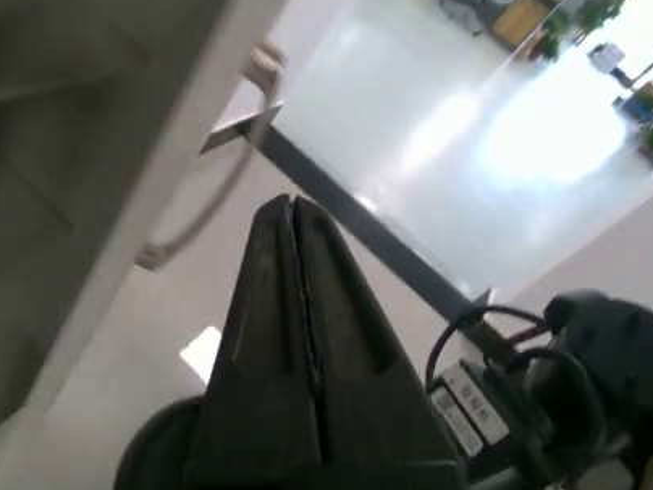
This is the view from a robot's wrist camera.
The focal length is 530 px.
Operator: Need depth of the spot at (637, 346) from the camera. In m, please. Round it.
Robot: 0.29
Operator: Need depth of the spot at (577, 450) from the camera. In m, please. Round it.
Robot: 0.28
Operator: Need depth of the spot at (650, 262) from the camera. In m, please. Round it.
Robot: 1.32
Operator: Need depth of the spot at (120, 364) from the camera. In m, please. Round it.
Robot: 0.95
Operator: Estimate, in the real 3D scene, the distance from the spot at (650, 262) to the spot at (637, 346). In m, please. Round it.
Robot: 1.18
